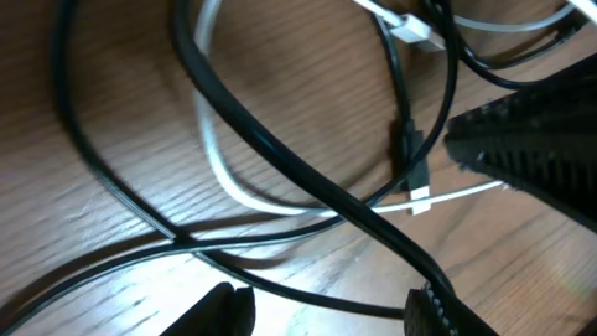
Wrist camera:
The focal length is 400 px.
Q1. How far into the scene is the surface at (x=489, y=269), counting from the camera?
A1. 0.240 m

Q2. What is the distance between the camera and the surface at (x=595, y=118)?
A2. 0.103 m

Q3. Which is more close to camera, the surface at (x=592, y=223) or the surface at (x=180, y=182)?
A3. the surface at (x=592, y=223)

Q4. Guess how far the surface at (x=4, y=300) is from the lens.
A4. 0.143 m

